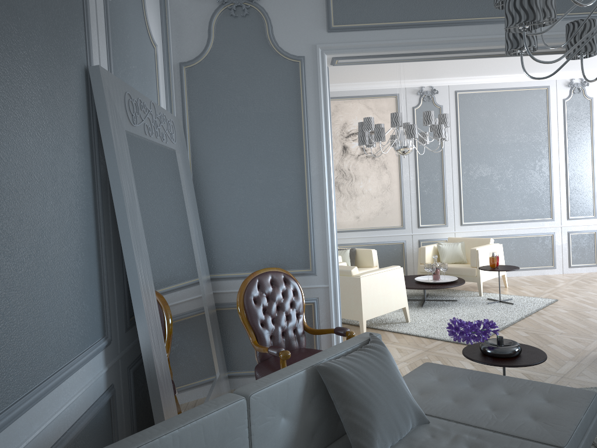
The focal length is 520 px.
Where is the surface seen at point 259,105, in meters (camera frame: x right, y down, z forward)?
(-0.26, -0.72, 3.40)

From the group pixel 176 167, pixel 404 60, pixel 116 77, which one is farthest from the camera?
pixel 404 60

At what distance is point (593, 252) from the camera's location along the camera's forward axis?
23.4ft

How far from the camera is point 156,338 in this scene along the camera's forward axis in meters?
2.03

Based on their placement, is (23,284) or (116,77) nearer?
(23,284)

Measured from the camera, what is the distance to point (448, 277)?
5.89m

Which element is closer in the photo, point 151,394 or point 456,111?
point 151,394

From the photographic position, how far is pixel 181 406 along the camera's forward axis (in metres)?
2.27

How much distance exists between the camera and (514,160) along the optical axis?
7.07 metres

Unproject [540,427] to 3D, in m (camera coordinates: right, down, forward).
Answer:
(0.90, 0.79, 1.92)

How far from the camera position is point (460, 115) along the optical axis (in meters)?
7.04

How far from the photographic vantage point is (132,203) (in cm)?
202

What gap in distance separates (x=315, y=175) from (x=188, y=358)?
1467mm

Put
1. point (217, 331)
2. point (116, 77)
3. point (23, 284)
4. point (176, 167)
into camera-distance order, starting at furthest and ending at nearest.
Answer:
point (217, 331) → point (176, 167) → point (116, 77) → point (23, 284)

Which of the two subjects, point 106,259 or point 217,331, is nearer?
point 106,259

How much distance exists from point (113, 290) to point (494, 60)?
5519 mm

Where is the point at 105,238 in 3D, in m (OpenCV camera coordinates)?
(-0.75, 0.09, 2.01)

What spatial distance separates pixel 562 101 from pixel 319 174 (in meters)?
5.17

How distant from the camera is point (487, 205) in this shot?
279 inches

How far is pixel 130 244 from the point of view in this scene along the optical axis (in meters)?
1.92

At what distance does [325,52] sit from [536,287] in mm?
4423

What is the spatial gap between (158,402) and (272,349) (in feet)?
3.02

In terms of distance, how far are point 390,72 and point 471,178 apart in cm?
188
